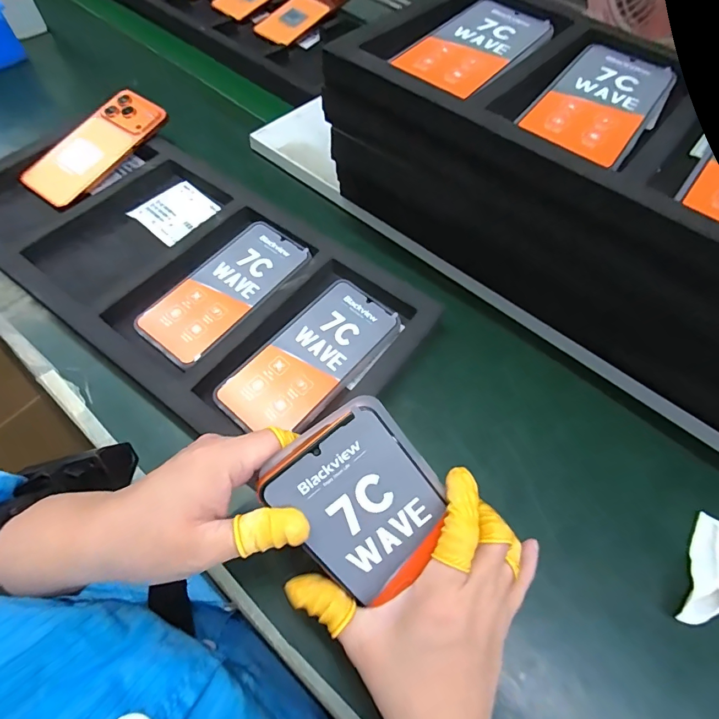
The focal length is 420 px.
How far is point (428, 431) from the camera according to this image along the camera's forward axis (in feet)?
1.195

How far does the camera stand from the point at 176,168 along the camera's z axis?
47.3 cm

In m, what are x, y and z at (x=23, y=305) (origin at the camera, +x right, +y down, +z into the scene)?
(-0.317, -0.051, 0.398)

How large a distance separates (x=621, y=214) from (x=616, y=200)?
1.0cm

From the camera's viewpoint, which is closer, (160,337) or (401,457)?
(401,457)

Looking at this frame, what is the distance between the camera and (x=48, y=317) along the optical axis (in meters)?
0.394

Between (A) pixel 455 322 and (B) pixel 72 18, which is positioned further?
(B) pixel 72 18

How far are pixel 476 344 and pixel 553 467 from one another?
12.6cm

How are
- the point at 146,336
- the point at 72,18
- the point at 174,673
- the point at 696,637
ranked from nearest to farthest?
1. the point at 174,673
2. the point at 696,637
3. the point at 146,336
4. the point at 72,18

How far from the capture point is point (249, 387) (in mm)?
354

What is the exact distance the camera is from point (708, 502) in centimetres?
34.2

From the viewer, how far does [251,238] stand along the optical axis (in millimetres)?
429

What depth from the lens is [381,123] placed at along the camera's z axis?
338 millimetres

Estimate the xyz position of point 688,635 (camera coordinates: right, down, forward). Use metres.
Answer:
(0.229, 0.192, 0.294)

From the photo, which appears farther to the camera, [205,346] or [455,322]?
[455,322]

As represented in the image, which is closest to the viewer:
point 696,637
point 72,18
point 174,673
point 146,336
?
point 174,673

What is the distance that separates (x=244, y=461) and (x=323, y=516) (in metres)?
0.050

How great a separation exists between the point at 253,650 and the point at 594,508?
29.6 centimetres

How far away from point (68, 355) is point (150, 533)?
256mm

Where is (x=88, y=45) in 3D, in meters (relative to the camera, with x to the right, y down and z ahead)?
(-0.405, -0.469, 0.632)

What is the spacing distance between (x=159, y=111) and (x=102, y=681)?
529 millimetres

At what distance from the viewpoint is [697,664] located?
28.6 cm

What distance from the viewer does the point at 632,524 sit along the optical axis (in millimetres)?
330
